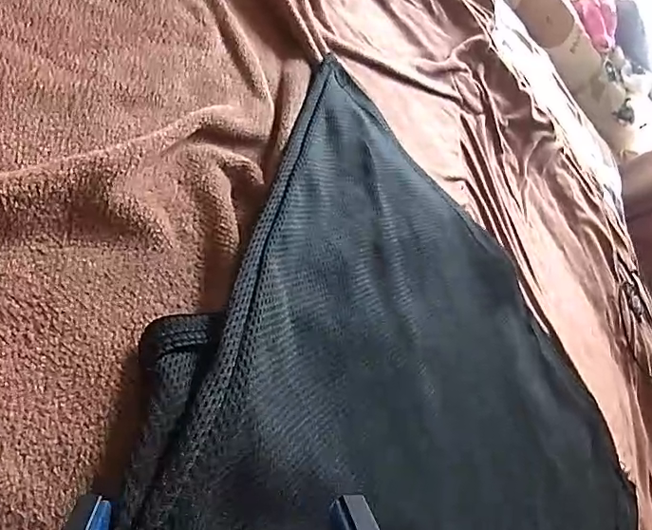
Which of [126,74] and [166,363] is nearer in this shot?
[166,363]

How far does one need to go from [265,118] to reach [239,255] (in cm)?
8.2

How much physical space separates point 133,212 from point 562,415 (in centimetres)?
33.2

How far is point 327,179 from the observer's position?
243 mm

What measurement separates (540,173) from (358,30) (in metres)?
0.38

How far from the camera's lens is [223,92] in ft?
0.78

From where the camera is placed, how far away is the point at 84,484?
4.44 inches

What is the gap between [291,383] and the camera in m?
0.17

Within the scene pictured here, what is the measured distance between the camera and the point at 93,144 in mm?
163

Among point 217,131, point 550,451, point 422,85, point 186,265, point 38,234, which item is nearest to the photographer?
point 38,234

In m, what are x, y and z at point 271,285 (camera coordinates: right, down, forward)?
(-0.017, 0.006, 0.180)

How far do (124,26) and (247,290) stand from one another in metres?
0.12

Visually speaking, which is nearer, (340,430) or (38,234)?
(38,234)

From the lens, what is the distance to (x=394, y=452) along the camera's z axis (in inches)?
7.88

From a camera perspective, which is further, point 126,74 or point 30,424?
point 126,74

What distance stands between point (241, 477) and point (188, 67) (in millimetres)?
162

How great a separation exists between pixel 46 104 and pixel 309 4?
267 mm

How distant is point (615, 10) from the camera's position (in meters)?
1.65

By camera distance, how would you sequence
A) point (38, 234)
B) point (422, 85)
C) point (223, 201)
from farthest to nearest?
point (422, 85) > point (223, 201) > point (38, 234)

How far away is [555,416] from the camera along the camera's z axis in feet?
1.19

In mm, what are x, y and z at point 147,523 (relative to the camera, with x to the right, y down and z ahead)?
(-37, 55, 109)

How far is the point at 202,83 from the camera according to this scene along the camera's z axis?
22.6 centimetres

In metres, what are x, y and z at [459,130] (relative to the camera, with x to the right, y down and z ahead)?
(0.134, -0.133, 0.548)
